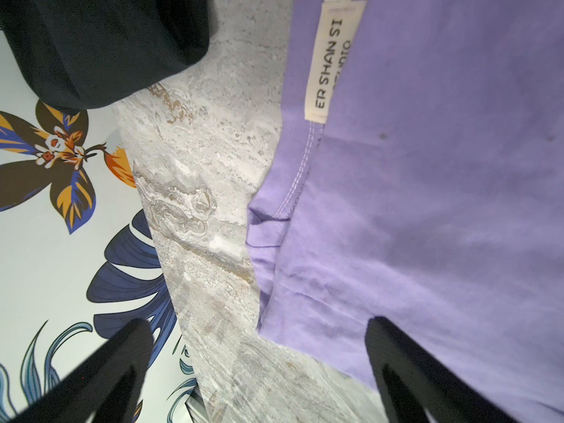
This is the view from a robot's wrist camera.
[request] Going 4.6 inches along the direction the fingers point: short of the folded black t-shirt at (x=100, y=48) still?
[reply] nope
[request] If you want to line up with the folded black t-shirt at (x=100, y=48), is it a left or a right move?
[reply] left
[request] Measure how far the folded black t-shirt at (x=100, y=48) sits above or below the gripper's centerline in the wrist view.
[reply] up: 3.9 inches
